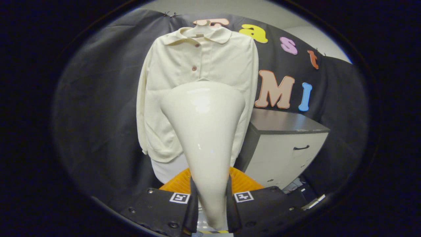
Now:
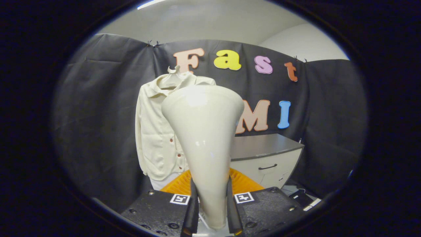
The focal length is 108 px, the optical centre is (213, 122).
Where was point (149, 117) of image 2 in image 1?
[162, 68]
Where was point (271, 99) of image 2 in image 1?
[295, 78]
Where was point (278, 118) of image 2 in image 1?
[299, 99]
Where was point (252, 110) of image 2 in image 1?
[278, 84]
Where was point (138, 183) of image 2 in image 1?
[136, 164]
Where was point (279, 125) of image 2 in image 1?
[299, 107]
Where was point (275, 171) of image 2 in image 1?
[303, 155]
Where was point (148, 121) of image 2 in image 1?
[159, 74]
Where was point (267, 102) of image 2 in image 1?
[292, 79]
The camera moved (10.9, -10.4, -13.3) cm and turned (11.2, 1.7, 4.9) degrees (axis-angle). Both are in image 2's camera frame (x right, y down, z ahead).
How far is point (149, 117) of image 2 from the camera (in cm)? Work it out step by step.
Same point in image 1: (162, 68)
Lens distortion: too large to triangulate
Depth by eye ≈ 44.5 cm
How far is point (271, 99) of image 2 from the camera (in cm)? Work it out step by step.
Same point in image 1: (295, 78)
Lens distortion: too large to triangulate
Depth by eye ≈ 85.2 cm
